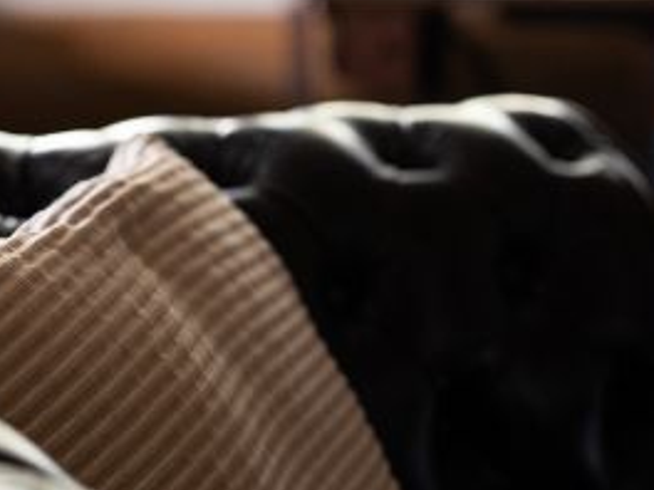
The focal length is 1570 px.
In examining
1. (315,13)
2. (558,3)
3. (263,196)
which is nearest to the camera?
(263,196)

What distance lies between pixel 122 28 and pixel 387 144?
1.58 metres

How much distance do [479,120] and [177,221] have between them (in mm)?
364

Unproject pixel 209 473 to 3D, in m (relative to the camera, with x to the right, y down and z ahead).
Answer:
(-0.05, 0.10, 0.71)

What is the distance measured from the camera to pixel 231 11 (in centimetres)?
263

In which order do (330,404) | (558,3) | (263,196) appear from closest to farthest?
(330,404) → (263,196) → (558,3)

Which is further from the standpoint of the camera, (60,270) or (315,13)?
(315,13)

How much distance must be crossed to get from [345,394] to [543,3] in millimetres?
1185

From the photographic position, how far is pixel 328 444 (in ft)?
2.73

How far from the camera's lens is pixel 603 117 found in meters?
2.65

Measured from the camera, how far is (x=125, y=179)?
82 centimetres

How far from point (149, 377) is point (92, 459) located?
52mm

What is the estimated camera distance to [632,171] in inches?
45.5

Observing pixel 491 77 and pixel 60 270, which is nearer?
pixel 60 270

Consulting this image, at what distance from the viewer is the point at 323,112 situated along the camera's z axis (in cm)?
113

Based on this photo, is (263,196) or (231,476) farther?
(263,196)

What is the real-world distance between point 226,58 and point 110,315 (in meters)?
1.94

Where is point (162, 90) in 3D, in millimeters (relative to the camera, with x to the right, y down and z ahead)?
(-277, -260, 2636)

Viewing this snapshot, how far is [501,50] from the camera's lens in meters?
2.62

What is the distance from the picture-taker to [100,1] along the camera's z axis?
2618 mm

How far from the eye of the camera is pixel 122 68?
2623mm

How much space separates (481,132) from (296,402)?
1.19 ft

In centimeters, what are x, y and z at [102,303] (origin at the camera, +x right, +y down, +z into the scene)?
(-10, 3, 72)
